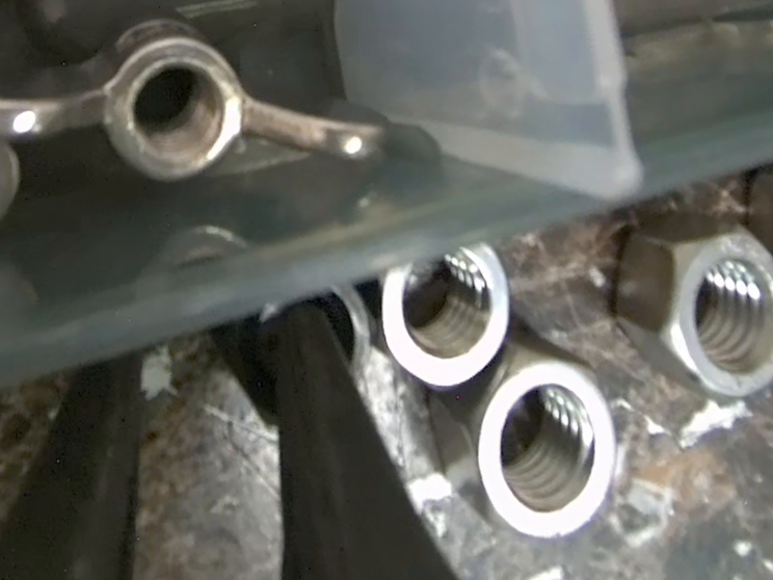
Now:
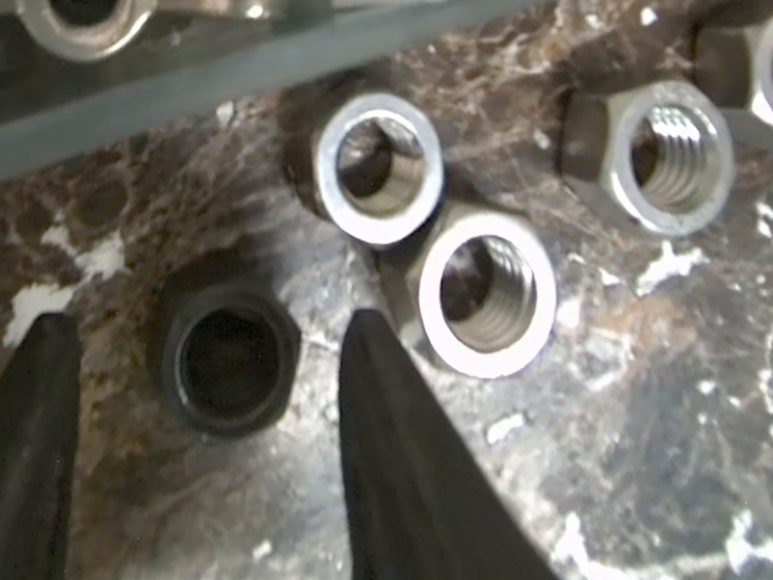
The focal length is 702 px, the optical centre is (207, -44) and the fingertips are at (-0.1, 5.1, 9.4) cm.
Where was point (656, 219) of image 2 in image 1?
[715, 378]
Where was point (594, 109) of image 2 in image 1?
[655, 253]
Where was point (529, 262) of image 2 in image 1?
[592, 418]
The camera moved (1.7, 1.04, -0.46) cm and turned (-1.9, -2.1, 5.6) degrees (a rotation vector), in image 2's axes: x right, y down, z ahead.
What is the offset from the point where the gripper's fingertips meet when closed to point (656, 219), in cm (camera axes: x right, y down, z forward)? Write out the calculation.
Match in image 1: (715, 378)
Lens distortion: small
Without the rotation = (715, 378) rotated by (1.9, 2.1, -5.6) degrees = (784, 306)
Disparity in x = 784 - 656 = 128 px
Pixels from centre = 784 - 207 = 577 px
Depth = (focal length × move right - pixels from centre × move ahead) / disparity = (702 × 1.7 - 577 × (-0.46)) / 128 = (1193.4 - (-265.42)) / 128 = 1458.82 / 128 = 11.4 cm
Right of the camera ≈ 7.3 cm
Down from the camera ≈ 4.0 cm
From the fingertips = (right, down, depth) - fingertips = (7.3, 4.0, 11.4) - (-0.1, 5.1, 9.4) = (7.4, -1.1, 2.0) cm
Would closing now pinch that exact spot? no
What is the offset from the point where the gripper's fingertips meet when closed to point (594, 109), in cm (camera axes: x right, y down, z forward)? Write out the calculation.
Match in image 1: (655, 253)
Lens distortion: small
Without the rotation = (655, 253) rotated by (1.9, 2.1, -5.6) degrees = (712, 186)
Disparity in x = 712 - 594 = 118 px
Pixels from centre = 712 - 207 = 505 px
Depth = (focal length × move right - pixels from centre × move ahead) / disparity = (702 × 1.7 - 505 × (-0.46)) / 118 = (1193.4 - (-232.3)) / 118 = 1425.7 / 118 = 12.1 cm
Right of the camera = (x - centre x) × depth / focal length = (594 - 207) × 12.1 / 702 = 6.7 cm
Down from the camera = (y - centre y) × depth / focal length = (109 - (-44)) × 12.1 / 702 = 2.6 cm
From the fingertips = (right, down, depth) - fingertips = (6.7, 2.6, 12.1) - (-0.1, 5.1, 9.4) = (6.8, -2.5, 2.7) cm
Would closing now pinch that exact spot? no
